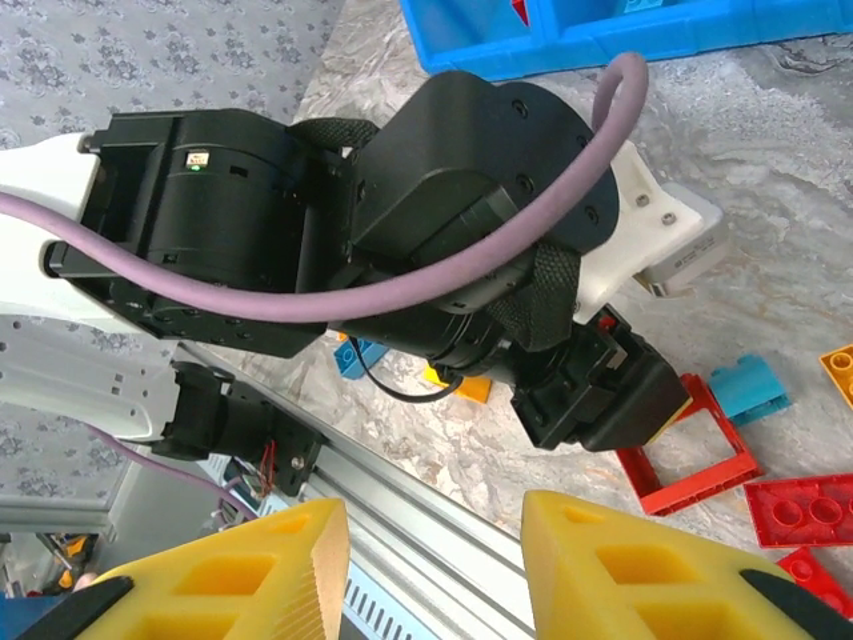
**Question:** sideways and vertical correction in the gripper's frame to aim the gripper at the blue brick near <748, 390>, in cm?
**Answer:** right: 17.3 centimeters, down: 8.1 centimeters

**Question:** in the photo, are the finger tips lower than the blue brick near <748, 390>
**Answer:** yes

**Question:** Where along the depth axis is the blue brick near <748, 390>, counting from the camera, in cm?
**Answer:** about 27.9 centimeters

